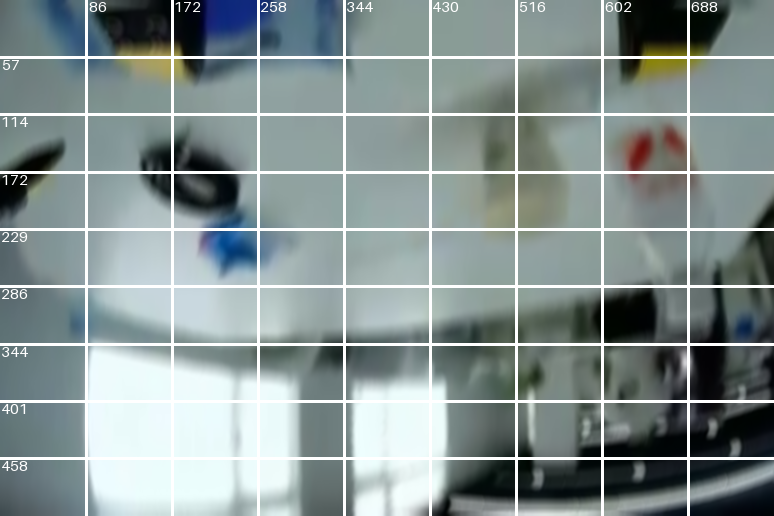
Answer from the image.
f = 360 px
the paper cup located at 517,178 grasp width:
54 mm.
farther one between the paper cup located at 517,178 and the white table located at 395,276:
The white table.
